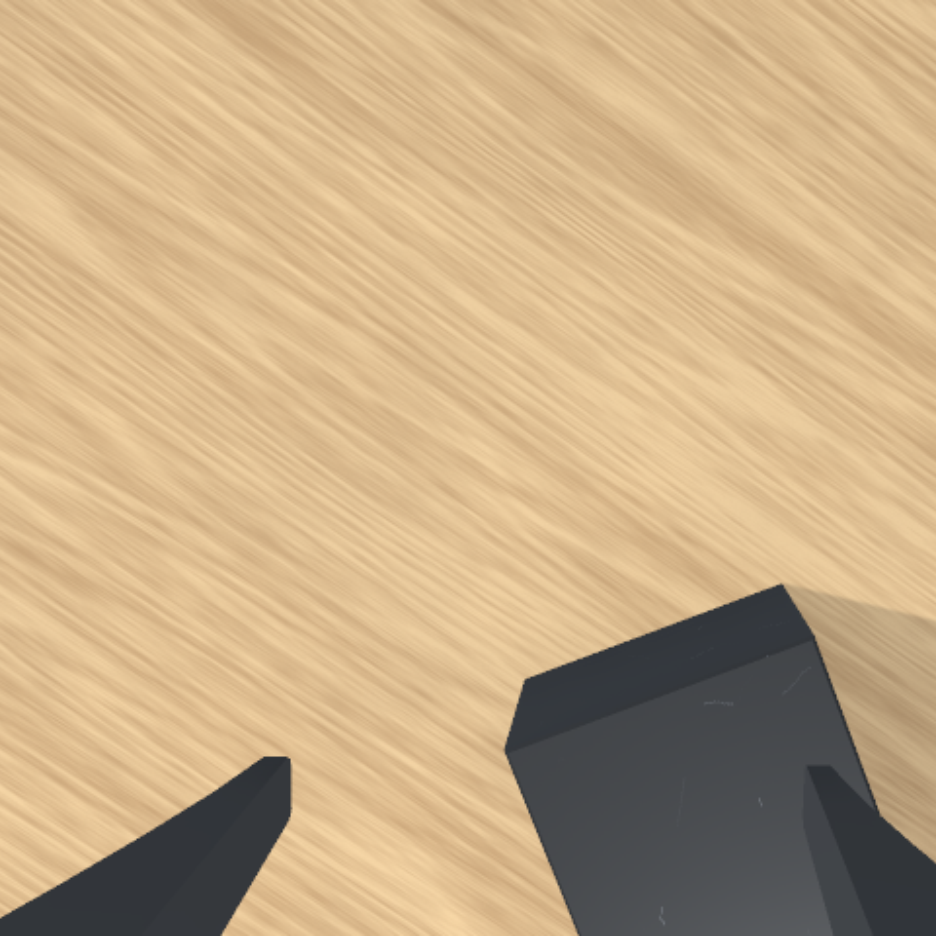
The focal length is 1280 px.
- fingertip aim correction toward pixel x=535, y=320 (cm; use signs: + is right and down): -2, -5
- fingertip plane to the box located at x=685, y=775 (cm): 12
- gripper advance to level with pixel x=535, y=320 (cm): 18
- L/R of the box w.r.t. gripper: right
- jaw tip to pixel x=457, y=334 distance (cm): 19
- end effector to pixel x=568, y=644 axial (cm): 18
